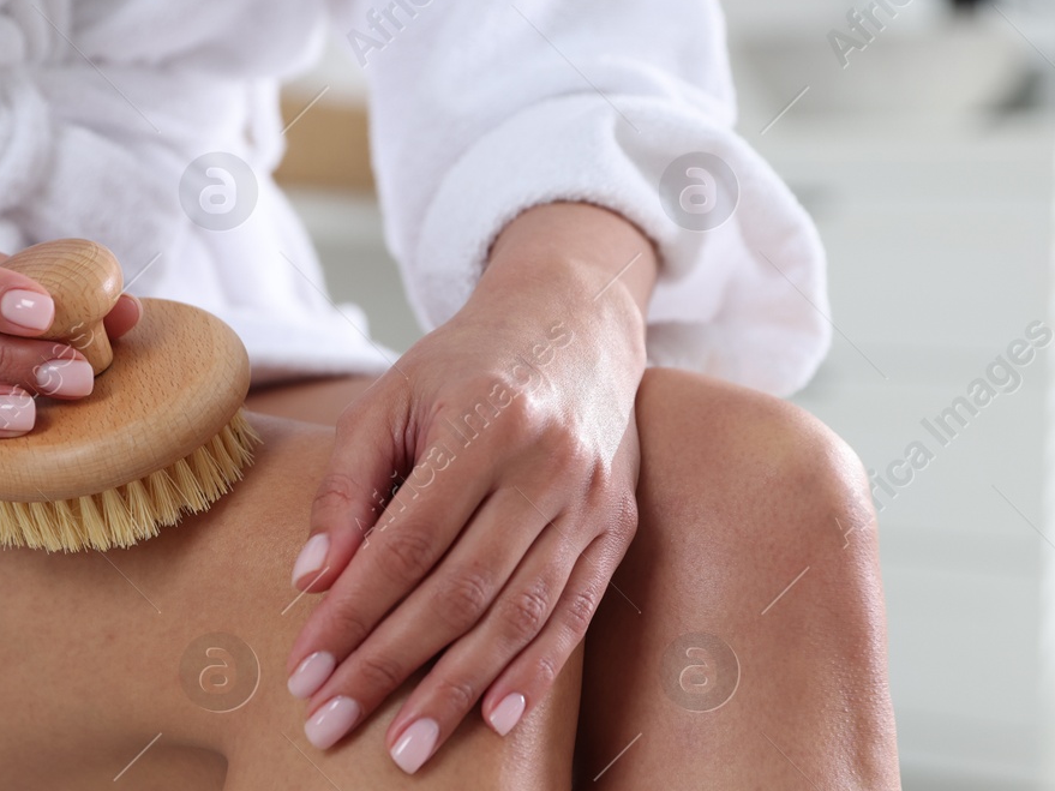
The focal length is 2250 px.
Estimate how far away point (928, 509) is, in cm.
255.9
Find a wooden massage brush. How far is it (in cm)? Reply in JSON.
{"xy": [119, 426], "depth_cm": 67.0}
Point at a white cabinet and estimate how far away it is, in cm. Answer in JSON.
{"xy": [1036, 419], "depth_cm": 245.2}
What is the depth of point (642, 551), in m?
0.750
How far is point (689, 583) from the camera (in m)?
0.731
